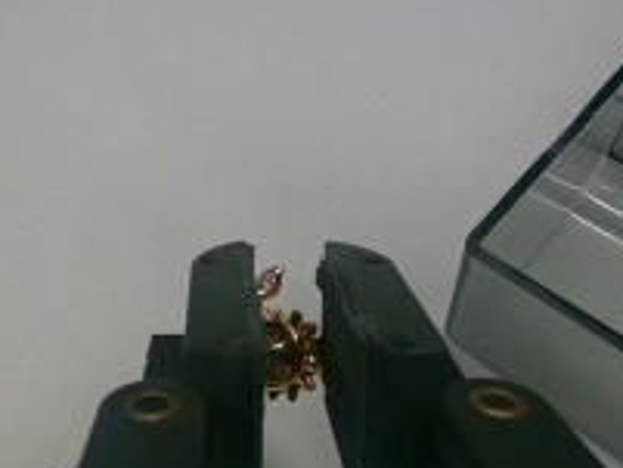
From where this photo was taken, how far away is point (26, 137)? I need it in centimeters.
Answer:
It's roughly 18.5 cm from the lens.
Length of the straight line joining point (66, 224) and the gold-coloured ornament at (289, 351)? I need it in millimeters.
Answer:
93 mm
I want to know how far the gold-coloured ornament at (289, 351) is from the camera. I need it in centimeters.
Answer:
Somewhere near 9.9 cm.
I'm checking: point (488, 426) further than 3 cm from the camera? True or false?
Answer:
true
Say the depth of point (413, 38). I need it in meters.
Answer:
The depth is 0.199 m.
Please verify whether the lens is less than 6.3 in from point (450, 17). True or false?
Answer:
false
